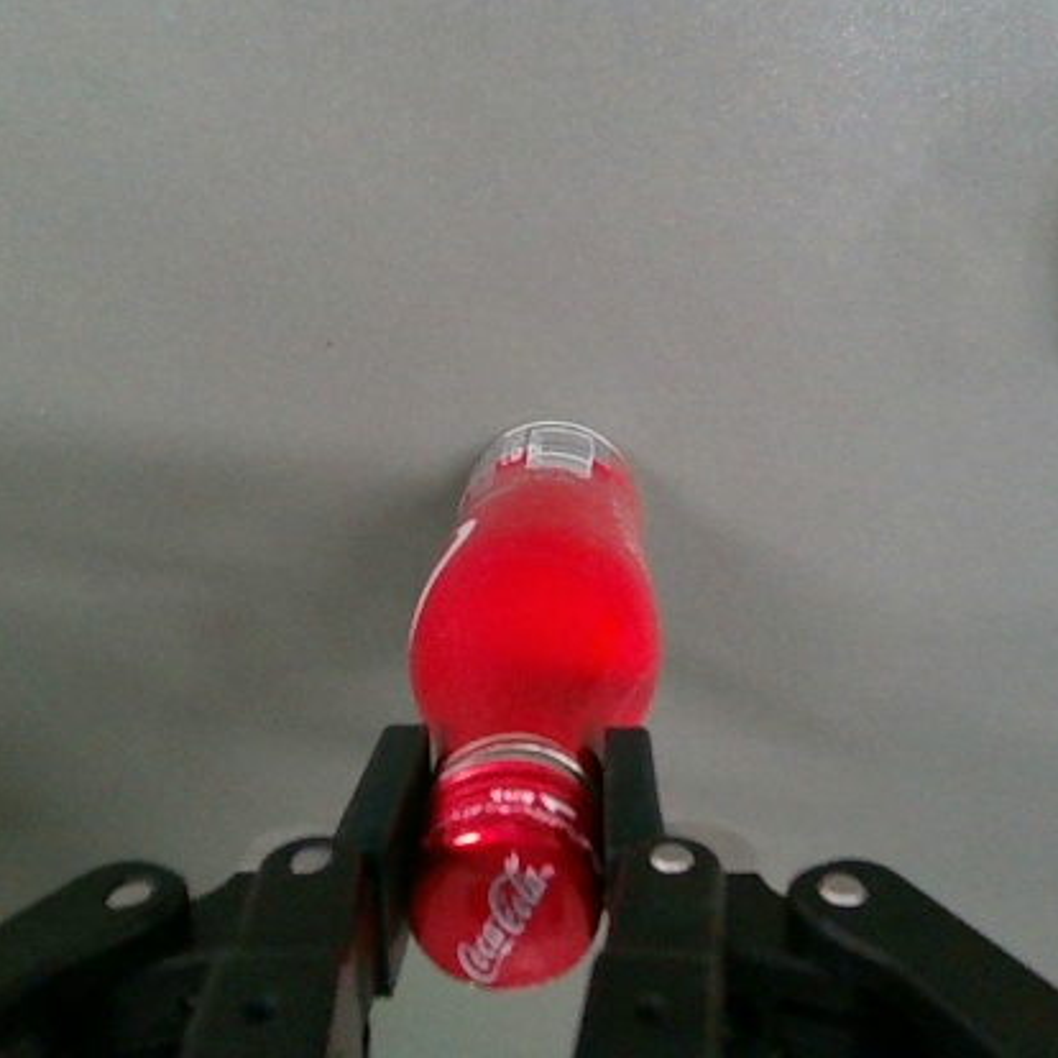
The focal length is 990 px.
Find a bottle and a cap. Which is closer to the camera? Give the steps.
Bottle: pixel (537, 624), depth: about 18.4 cm
Cap: pixel (509, 885), depth: about 13.1 cm
Depths: 13.1 < 18.4
Closer: cap
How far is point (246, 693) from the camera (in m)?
0.319
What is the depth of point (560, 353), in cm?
29.7
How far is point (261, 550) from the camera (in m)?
0.309
